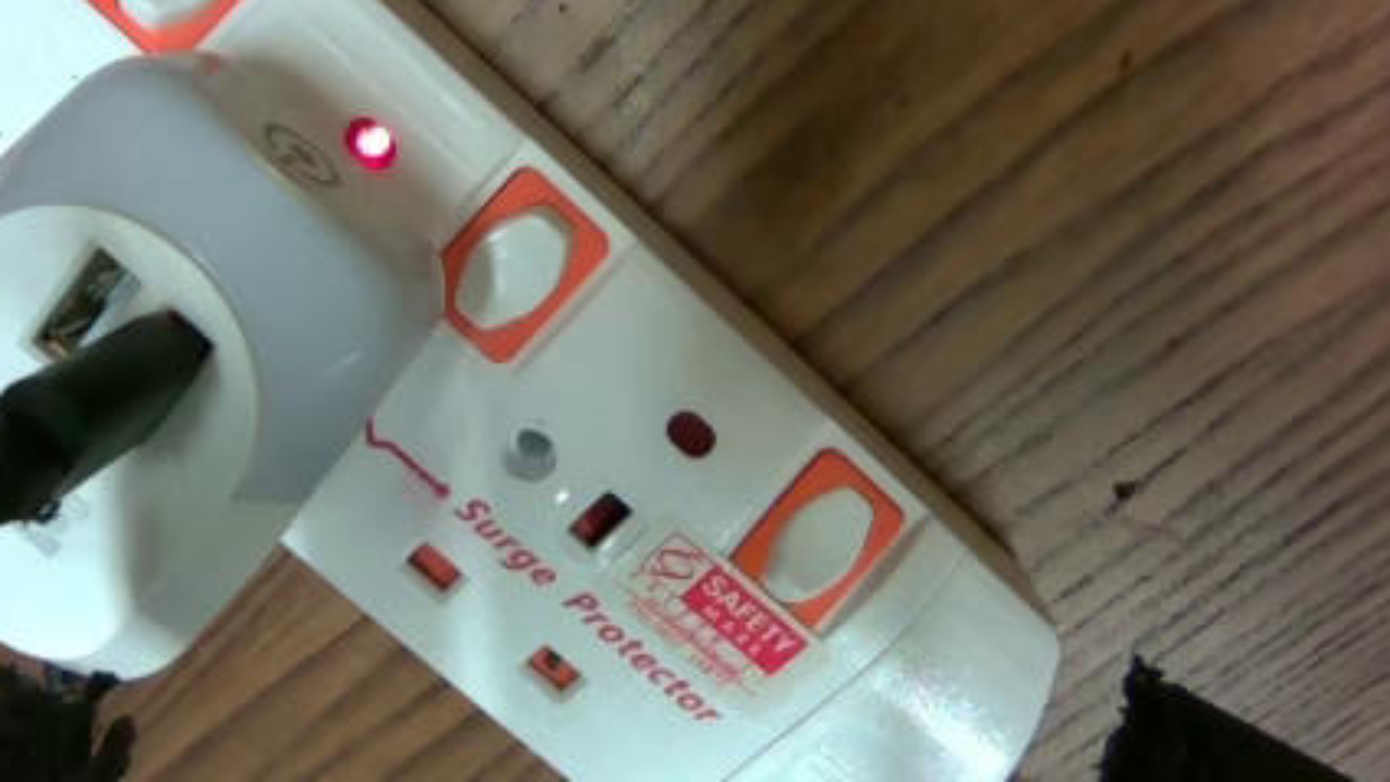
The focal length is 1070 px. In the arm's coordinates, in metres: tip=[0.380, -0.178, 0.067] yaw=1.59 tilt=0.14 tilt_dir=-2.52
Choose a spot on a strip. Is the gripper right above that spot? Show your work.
Strip: pixel (645, 577)
Going straight down, the gripper lands at: (631, 504)
Error right in the image ≈ 0.002 m
Error up in the image ≈ -0.011 m
Image right, in the arm's axes = (cos(yaw), sin(yaw)) = (cos(1.59), sin(1.59)) = (-0.019, 1.000)
Image up, in the arm's axes = (-sin(yaw), cos(yaw)) = (-1.000, -0.019)
Move = error right × image right + error up × image up = 0.002 × (-0.019, 1.000) + (-0.011) × (-1.000, -0.019) = (0.011, 0.002) m
Target = tip + move = (0.380, -0.178) + (0.011, 0.002) = (0.391, -0.176) m
Length of the move = √(0.011² + 0.002²) = 0.011 m
Lined up (within 0.02 m)? 0.011 < 0.02, so yes
